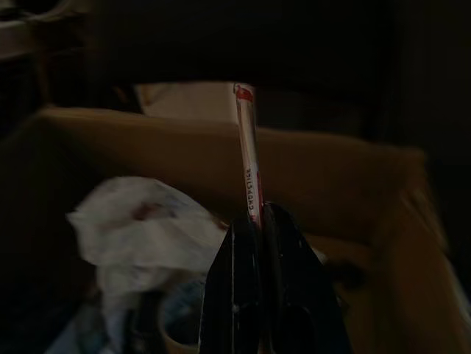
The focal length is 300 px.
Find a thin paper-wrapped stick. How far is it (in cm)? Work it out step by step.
Position in the image: (249, 155)
Endpoints: (243, 84), (255, 223)
Size in the image = √((255 − 243)² + (223 − 84)²) = 140 px
Real size ≈ 4.7 cm
Depth = focal length × real size / size in the image = 300 × 4.7 / 140 = 10.1 cm
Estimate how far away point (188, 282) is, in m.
0.29
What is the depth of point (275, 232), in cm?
8.0
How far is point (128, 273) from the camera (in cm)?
30.6
